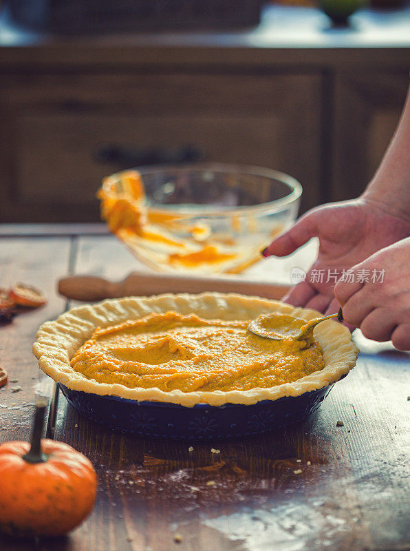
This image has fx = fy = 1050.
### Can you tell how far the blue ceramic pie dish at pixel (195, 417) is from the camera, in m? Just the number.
0.821

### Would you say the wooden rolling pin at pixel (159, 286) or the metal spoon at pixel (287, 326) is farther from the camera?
wooden rolling pin

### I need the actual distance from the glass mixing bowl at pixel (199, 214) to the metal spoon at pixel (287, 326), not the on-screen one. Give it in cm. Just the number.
27.5

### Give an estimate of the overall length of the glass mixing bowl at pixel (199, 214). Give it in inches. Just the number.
9.0

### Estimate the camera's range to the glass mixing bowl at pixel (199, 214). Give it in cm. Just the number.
119.0

